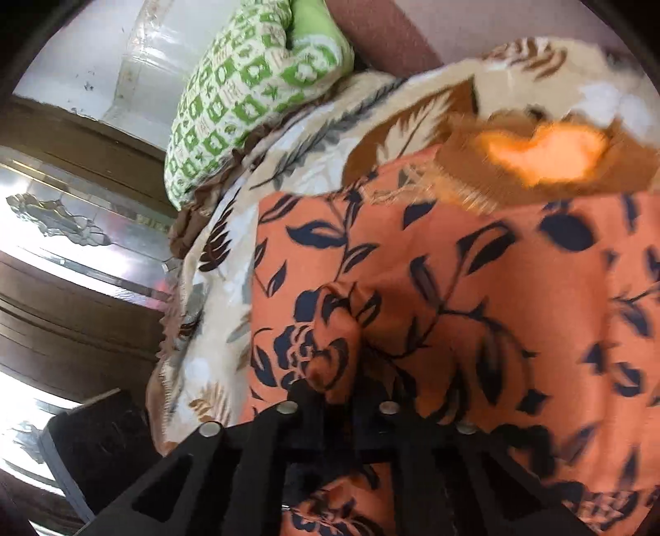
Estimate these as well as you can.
[request] I want to know how far the spot at (x=152, y=369) is from the spot at (x=192, y=152). Give it in millimeters.
[reply] Around 762 millimetres.
[request] So how far away from us is the spot at (x=152, y=369) in this picture (millimeters)?
[reply] Around 714 millimetres.
[request] Which is at a greater distance from the camera, the spot at (x=218, y=269) or the spot at (x=510, y=327)?
[reply] The spot at (x=218, y=269).
